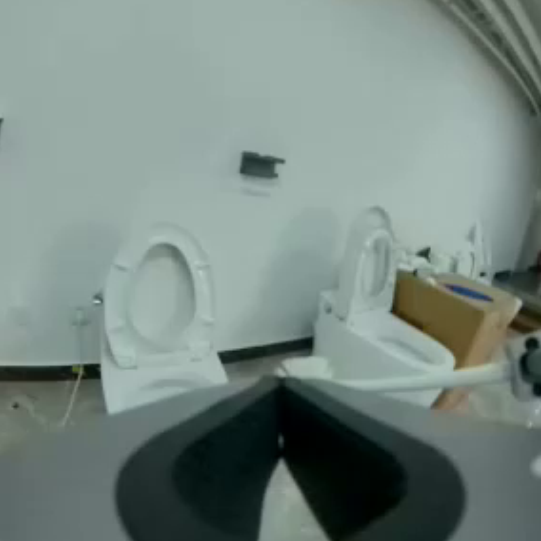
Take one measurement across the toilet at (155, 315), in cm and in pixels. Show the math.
Actual size ≈ 35.3 cm
Endpoints: (102, 324), (213, 307)
Size in pixels = √((213 - 102)² + (324 - 307)²) = 112 px
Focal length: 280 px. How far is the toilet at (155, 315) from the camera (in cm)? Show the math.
Depth = focal length × actual size / size in pixels = 280 × 35.3 / 112 = 88.2 cm
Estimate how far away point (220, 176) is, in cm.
122.2
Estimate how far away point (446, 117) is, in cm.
191.8
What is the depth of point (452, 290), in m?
1.340
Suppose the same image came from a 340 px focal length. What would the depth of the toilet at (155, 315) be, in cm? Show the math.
Depth = focal length × actual size / size in pixels = 340 × 35.3 / 112 = 107.2 cm
